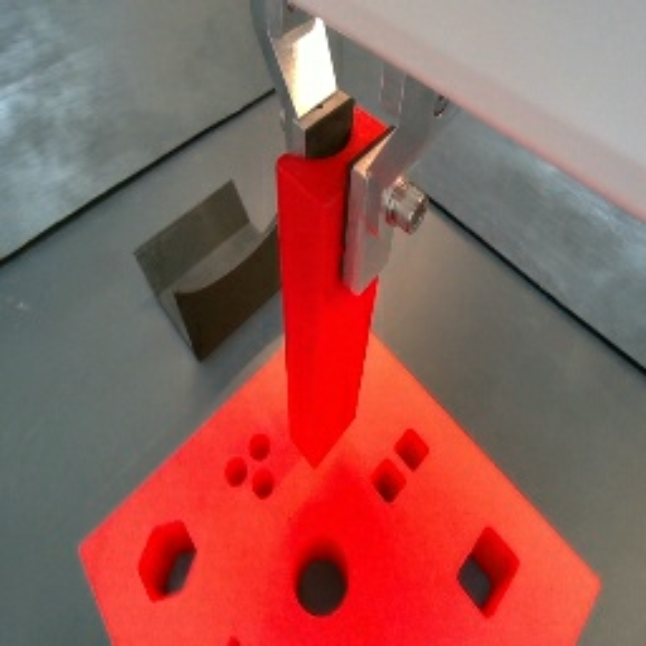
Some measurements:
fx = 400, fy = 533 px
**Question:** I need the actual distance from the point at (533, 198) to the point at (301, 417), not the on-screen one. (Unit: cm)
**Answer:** 32.1

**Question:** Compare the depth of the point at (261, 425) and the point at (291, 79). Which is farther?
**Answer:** point at (261, 425)

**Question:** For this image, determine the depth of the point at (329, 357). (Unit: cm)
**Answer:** 17.8

